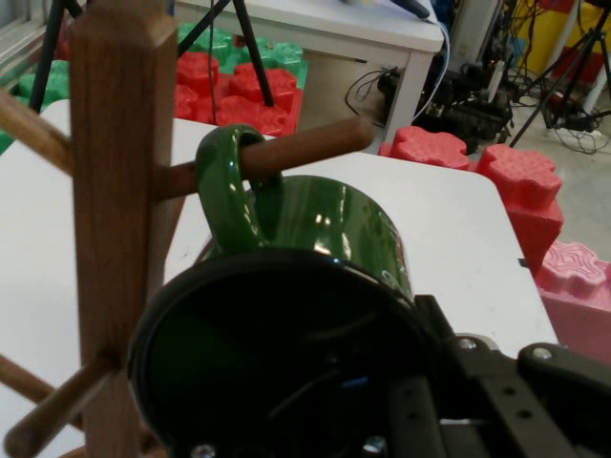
> Distance from point (374, 21) to the peg @ (286, 154) (metres)? Answer in JSON.
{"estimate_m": 1.201}
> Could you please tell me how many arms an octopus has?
An octopus has eight arms.
> What is the depth value of the peg @ (286, 154) (metres)? Answer in JSON.
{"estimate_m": 0.156}
> What depth would a depth sensor at the camera report for point (101, 21) (metres)? Answer in JSON.
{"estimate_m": 0.139}
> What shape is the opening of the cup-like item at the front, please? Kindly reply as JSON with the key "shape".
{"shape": "round"}
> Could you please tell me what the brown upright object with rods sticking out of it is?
It is a wooden mug rack with pegs.
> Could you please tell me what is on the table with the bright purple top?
The tabletop is actually white rather than purple, and a wooden rack can be seen at it.
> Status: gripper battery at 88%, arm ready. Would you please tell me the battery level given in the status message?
88%
